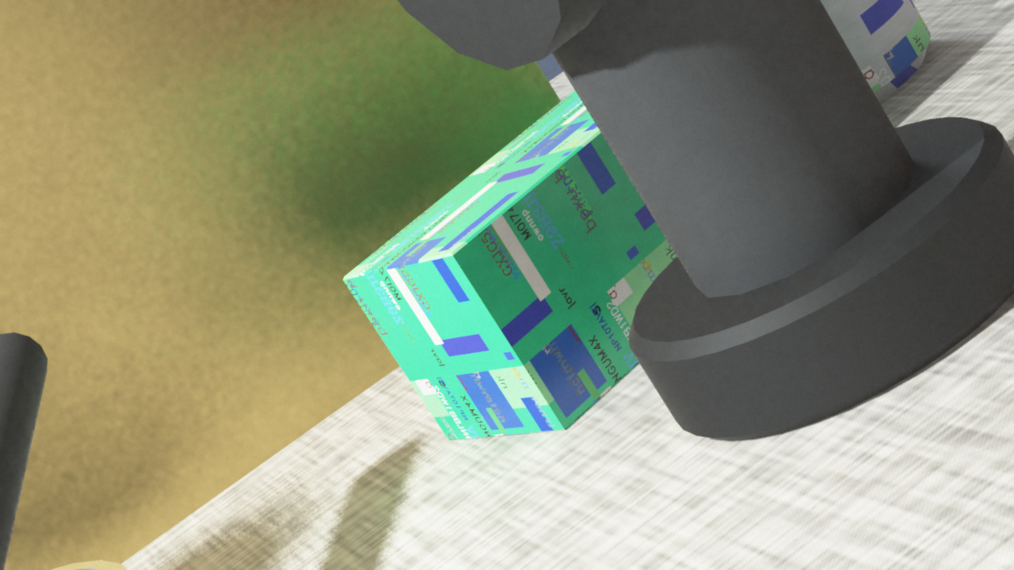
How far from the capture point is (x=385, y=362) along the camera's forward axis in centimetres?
94.1

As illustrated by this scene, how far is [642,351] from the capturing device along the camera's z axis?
668 mm

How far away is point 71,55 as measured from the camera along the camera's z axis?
89.3cm

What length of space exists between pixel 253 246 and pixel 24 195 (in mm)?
93

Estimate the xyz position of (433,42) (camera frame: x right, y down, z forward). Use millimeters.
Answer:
(-30, -99, 935)

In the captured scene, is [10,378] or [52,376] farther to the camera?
[52,376]

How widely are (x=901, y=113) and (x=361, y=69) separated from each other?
0.219m

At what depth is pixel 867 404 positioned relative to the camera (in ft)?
2.059

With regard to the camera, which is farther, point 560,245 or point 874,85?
point 874,85

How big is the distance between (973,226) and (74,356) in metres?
0.407

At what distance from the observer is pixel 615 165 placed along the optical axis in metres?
0.773

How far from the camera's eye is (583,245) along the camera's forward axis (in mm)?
762

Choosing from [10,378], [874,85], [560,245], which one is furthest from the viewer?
[874,85]

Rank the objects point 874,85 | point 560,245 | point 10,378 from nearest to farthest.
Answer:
1. point 10,378
2. point 560,245
3. point 874,85

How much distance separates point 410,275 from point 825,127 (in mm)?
177

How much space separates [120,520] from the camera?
91.3cm

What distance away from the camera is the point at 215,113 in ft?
2.989

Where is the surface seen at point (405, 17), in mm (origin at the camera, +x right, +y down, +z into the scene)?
(-41, -109, 931)

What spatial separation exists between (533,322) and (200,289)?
0.697 ft

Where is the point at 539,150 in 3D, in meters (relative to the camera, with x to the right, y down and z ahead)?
(0.011, -0.047, 0.798)

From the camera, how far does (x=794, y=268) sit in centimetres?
64.4

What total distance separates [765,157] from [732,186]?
0.49 inches
